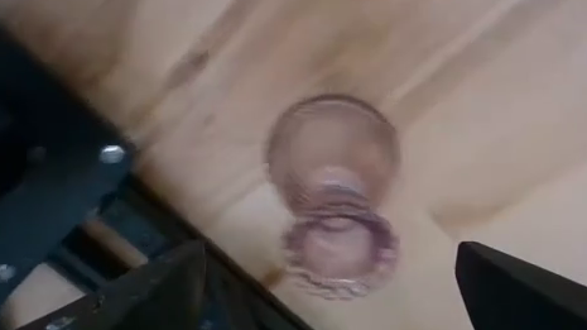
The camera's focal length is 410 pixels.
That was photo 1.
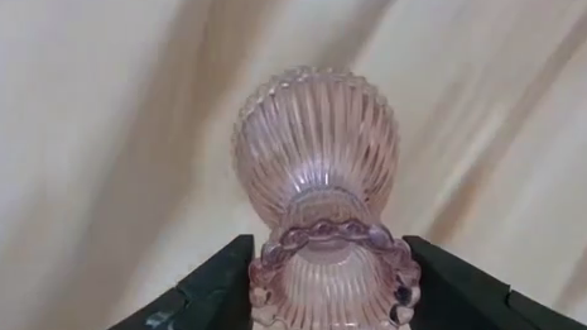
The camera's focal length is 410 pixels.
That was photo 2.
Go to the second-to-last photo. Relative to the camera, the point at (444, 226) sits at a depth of 24 cm.
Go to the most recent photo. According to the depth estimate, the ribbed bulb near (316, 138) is 11 cm from the camera.
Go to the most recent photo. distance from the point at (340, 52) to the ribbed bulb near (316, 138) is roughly 11 cm
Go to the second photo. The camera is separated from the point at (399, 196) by 22 cm.
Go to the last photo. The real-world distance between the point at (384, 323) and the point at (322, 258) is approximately 2 cm.
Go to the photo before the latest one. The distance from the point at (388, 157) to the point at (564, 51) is 10 cm.
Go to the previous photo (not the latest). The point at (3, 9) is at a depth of 19 cm.
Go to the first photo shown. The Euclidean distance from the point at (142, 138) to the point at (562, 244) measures 26 cm.
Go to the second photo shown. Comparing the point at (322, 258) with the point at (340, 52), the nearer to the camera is the point at (322, 258).
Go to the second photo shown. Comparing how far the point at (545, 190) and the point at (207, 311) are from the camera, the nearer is the point at (207, 311).
